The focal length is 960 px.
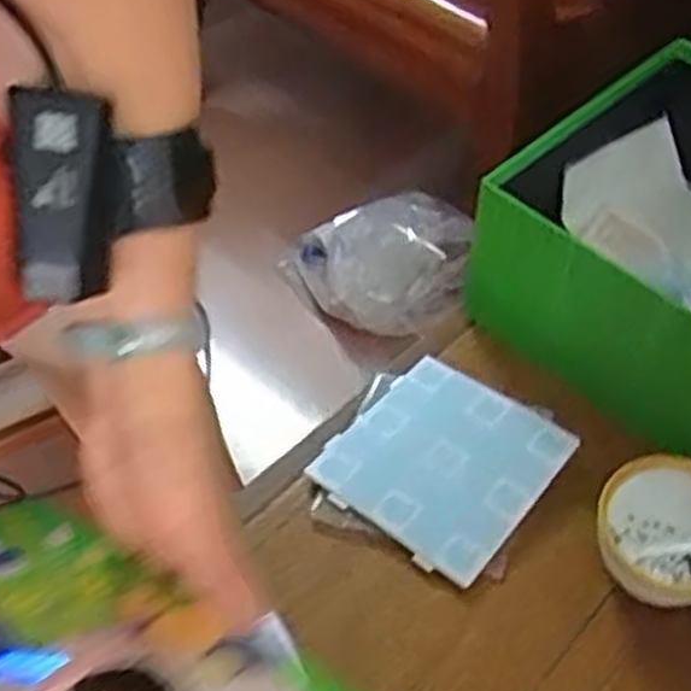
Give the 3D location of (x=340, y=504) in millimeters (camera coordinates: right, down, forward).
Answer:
(-2, 110, 666)

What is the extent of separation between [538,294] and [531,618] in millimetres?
245

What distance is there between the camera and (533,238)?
70.5cm

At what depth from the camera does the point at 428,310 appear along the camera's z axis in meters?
1.17

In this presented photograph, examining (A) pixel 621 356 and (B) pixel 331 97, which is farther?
(B) pixel 331 97

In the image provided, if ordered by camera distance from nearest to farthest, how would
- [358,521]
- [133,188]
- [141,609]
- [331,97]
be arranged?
[133,188]
[141,609]
[358,521]
[331,97]

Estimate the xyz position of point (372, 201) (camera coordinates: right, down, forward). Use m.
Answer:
(0.038, -0.180, 1.245)

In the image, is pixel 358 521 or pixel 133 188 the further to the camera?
pixel 358 521

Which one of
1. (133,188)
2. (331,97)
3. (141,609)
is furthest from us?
(331,97)

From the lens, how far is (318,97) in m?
1.31

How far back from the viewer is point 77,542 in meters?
0.48

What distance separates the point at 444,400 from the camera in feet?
2.38

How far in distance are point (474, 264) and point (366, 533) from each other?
0.24 metres

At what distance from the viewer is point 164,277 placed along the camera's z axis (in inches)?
16.11

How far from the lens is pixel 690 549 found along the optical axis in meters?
0.63

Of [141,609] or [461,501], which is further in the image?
[461,501]

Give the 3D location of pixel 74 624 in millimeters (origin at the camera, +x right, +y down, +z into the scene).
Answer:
(-114, 120, 429)

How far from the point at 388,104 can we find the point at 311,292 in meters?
0.26

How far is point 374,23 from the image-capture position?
121.0 cm

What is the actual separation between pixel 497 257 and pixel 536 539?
220 millimetres

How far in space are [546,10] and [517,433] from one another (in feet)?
1.81

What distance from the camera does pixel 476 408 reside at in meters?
0.72

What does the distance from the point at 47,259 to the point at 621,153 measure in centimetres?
60.8
